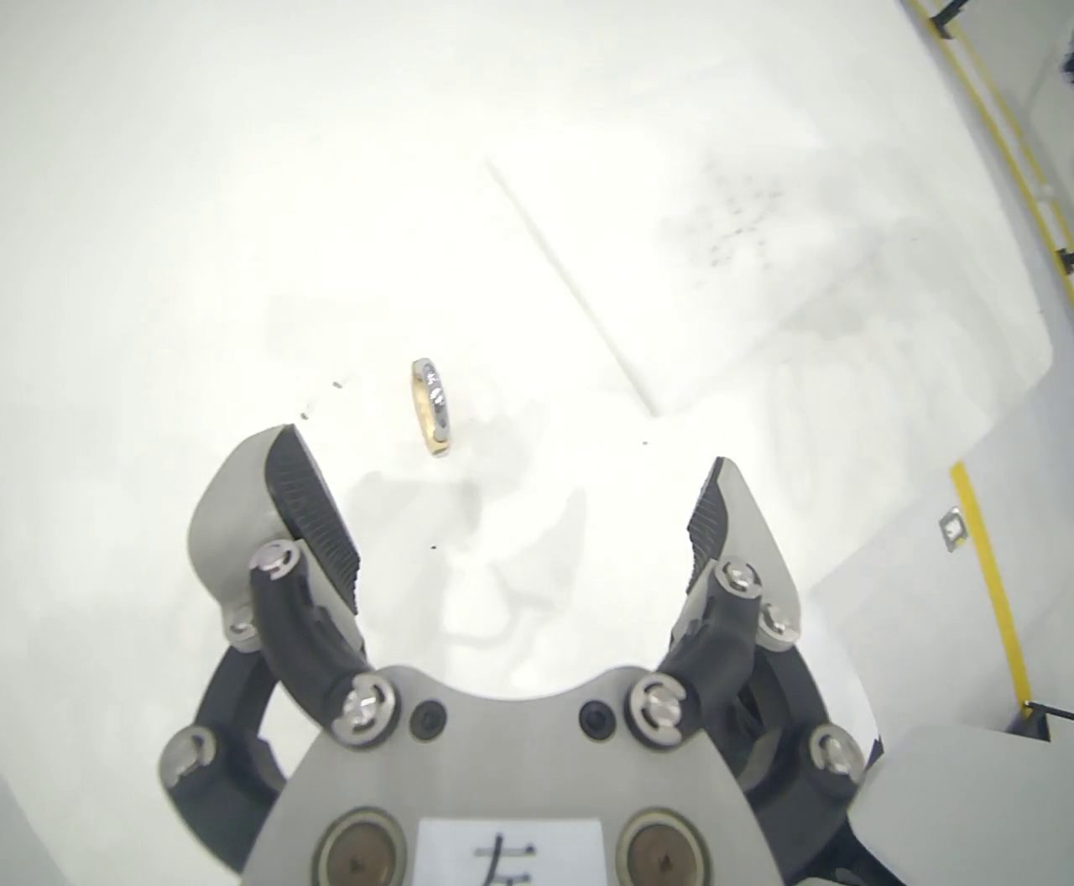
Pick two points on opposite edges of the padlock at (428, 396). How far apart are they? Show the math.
True span: about 5.3 cm
Endpoints: (419, 359), (443, 453)
Apparent span = sqrt((443 - 419)^2 + (453 - 359)^2) = 97 px
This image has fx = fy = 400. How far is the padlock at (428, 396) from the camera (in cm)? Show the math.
Depth = focal length * true span / apparent span = 400 * 5.3 / 97 = 21.9 cm
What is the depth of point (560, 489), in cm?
24.6
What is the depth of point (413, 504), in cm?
22.2
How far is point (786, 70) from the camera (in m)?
0.331
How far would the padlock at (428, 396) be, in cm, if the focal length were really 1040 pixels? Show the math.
Depth = focal length * true span / apparent span = 1040 * 5.3 / 97 = 56.8 cm
